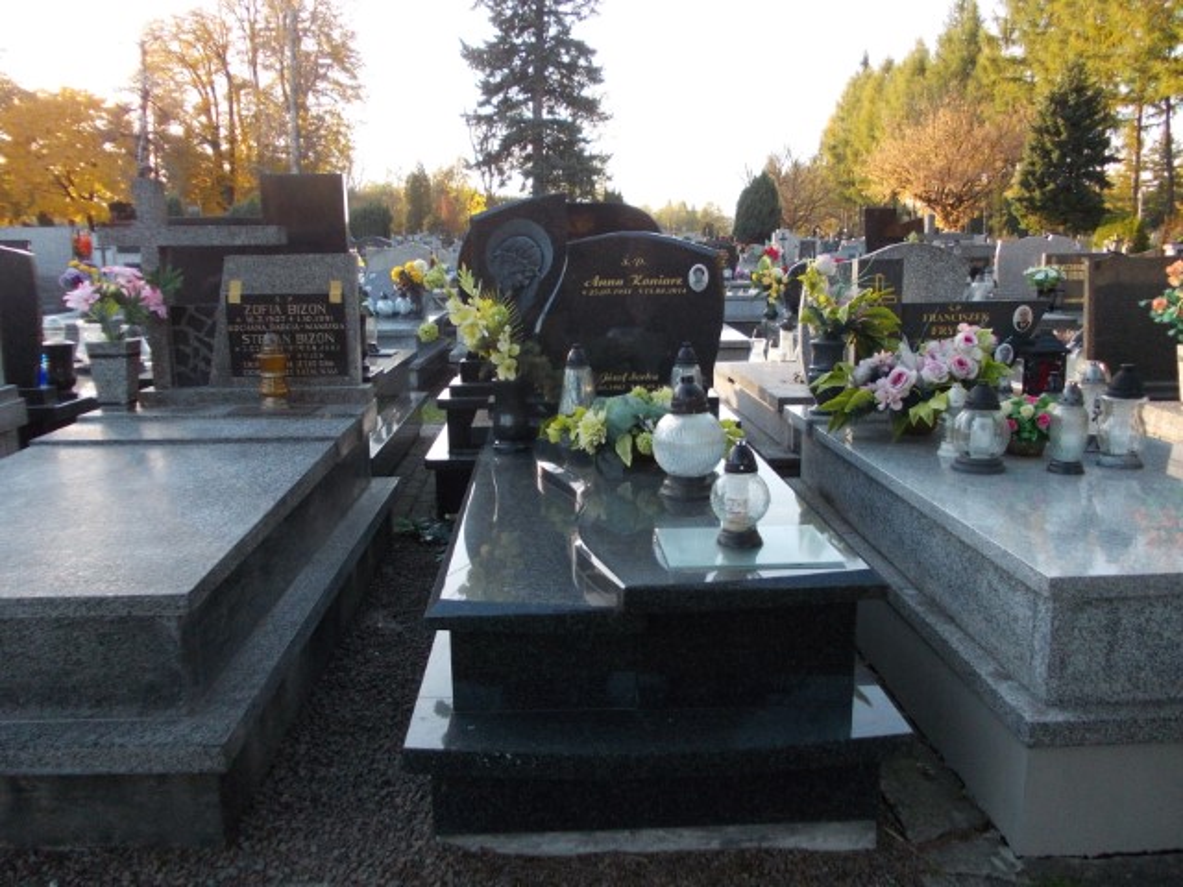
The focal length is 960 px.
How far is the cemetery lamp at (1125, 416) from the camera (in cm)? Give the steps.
Edges: (1123, 365), (1120, 469)
Real size: about 29.3 cm
Apparent size = sqrt((1123 - 1120)^2 + (469 - 365)^2) = 104 px
Depth = focal length * real size / apparent size = 960 * 29.3 / 104 = 270.5 cm
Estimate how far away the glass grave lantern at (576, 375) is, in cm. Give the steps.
Edges: (580, 344), (570, 414)
Real size: about 26.1 cm
Apparent size = sqrt((580 - 570)^2 + (414 - 344)^2) = 71 px
Depth = focal length * real size / apparent size = 960 * 26.1 / 71 = 352.9 cm
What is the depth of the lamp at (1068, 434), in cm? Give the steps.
Edges: (1073, 383), (1064, 474)
Real size: about 28.5 cm
Apparent size = sqrt((1073 - 1064)^2 + (474 - 383)^2) = 91 px
Depth = focal length * real size / apparent size = 960 * 28.5 / 91 = 300.7 cm
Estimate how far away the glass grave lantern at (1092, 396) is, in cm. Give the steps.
Edges: (1102, 362), (1088, 449)
Real size: about 30.0 cm
Apparent size = sqrt((1102 - 1088)^2 + (449 - 362)^2) = 88 px
Depth = focal length * real size / apparent size = 960 * 30.0 / 88 = 327.3 cm
